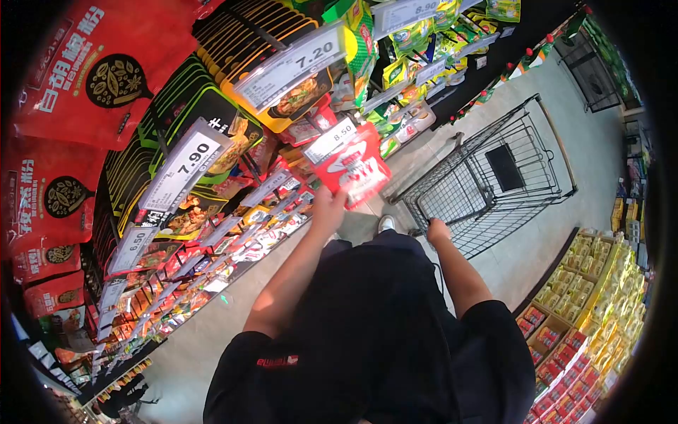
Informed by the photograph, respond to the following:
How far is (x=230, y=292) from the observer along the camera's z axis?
1.53 m

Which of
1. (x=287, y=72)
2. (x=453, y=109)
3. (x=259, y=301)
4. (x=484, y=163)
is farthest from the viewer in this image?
(x=453, y=109)

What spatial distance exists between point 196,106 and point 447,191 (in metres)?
1.07

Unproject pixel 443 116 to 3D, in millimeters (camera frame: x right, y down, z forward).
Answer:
(710, -631, 1120)

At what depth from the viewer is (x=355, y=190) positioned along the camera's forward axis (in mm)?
470

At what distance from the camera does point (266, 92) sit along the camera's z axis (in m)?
0.15

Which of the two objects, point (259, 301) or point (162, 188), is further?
point (259, 301)

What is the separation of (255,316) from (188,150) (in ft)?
1.18

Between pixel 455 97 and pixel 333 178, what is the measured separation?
1019 millimetres

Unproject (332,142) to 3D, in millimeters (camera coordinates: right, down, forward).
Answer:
(4, -128, 359)

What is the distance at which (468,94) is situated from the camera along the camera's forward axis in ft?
2.61

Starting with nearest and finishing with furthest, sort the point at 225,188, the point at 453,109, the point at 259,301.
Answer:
the point at 259,301
the point at 225,188
the point at 453,109

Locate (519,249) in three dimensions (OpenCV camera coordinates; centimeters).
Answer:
(150.0, 25.4, 121.6)

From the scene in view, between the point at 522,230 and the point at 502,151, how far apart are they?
917 millimetres

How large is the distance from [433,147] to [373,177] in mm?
1218

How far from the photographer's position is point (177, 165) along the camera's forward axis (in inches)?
5.66

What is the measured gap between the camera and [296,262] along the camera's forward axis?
1.393 ft

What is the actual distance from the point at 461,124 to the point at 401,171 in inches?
25.10

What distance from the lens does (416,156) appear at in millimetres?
1370

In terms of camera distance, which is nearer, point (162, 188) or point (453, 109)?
point (162, 188)

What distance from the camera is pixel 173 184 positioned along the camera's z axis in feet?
0.51

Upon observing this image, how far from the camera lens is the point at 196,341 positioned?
181.9 centimetres
